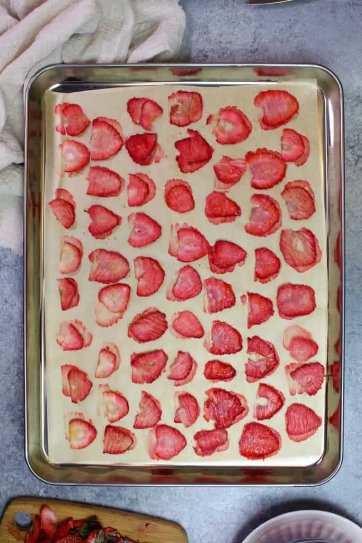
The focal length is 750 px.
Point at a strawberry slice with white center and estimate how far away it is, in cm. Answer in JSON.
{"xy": [230, 125], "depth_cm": 72.6}
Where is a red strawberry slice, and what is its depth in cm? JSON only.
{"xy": [261, 359], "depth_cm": 73.0}
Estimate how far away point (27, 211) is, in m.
0.721
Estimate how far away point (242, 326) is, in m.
0.731
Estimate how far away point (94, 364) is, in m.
0.729
